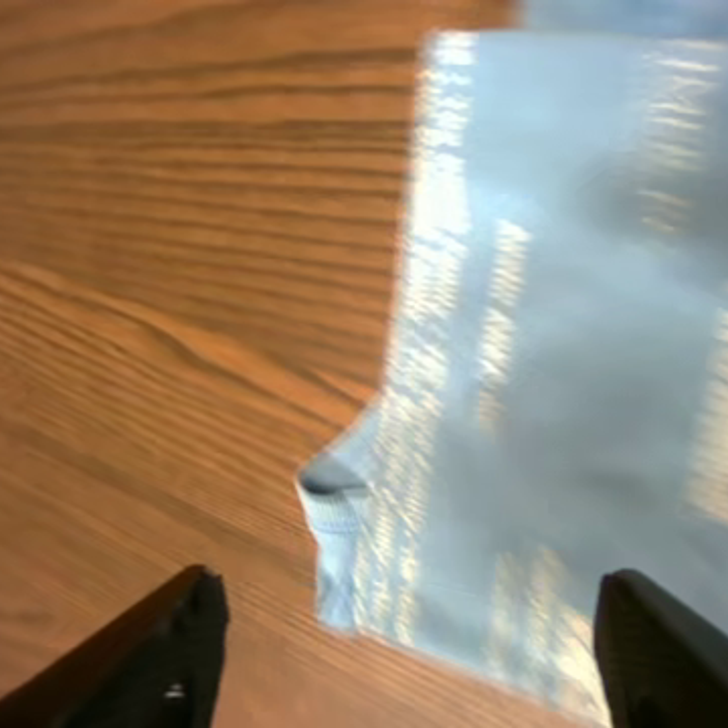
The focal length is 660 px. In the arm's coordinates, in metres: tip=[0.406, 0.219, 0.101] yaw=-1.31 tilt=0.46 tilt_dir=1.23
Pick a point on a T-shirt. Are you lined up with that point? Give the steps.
T-shirt: pixel (722, 395)
Spot straight below the gripper: (549, 419)
Offset right in the image: about 0.047 m
Offset up in the image: about 0.011 m
Image right, in the arm's axes = (cos(yaw), sin(yaw)) = (cos(-1.31), sin(-1.31)) = (0.258, -0.966)
Image up, in the arm's axes = (-sin(yaw), cos(yaw)) = (0.966, 0.258)
Move = offset right * image right + offset up * image up = 0.047 * (0.258, -0.966) + 0.011 * (0.966, 0.258) = (0.023, -0.043) m
Target = tip + move = (0.406, 0.219) + (0.023, -0.043) = (0.429, 0.176) m
Length of the move = sqrt(0.023^2 + (-0.043)^2) = 0.049 m
Lined up (within 0.02 m)? 0.049 >= 0.02, so no
